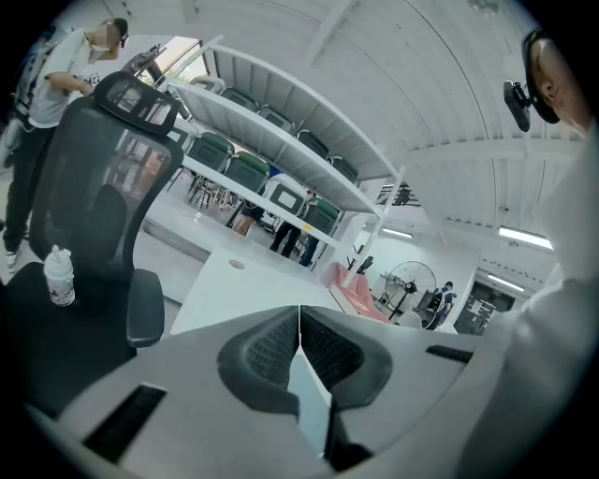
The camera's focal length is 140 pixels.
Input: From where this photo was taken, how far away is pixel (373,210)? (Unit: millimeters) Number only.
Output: 1159
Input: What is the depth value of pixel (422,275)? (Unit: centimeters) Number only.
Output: 208.9
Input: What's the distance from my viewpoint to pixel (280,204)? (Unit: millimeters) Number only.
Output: 1027
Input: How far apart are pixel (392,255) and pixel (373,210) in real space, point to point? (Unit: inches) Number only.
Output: 177.4
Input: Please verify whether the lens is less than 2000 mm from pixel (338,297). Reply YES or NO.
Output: YES
